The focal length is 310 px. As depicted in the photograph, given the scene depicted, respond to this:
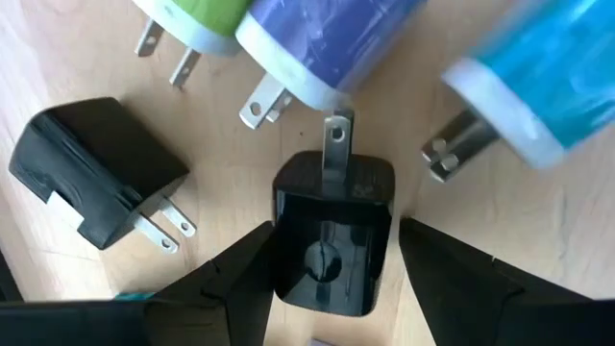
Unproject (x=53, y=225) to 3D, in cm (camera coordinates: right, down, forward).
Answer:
(-13.5, 2.6, 16.2)

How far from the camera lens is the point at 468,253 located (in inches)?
3.03

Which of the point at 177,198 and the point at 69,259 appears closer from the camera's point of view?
the point at 177,198

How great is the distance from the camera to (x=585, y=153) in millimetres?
99

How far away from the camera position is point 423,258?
89 mm

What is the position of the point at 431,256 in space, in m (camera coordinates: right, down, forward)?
(0.033, 0.022, 0.084)

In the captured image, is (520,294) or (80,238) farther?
(80,238)

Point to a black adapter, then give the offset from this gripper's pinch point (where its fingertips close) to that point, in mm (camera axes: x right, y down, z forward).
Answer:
[334, 234], offset (-3, -3, -22)

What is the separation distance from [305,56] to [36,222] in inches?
7.07

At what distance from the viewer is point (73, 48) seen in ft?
0.376

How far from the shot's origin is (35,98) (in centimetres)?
12.8

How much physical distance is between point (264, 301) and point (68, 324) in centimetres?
5.5

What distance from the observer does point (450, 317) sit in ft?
0.249

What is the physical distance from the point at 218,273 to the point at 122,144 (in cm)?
6.4

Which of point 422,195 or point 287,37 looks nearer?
point 287,37

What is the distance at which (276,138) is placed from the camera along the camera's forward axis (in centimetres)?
11.7

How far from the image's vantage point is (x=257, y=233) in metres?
0.094

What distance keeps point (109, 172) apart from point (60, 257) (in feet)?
0.390
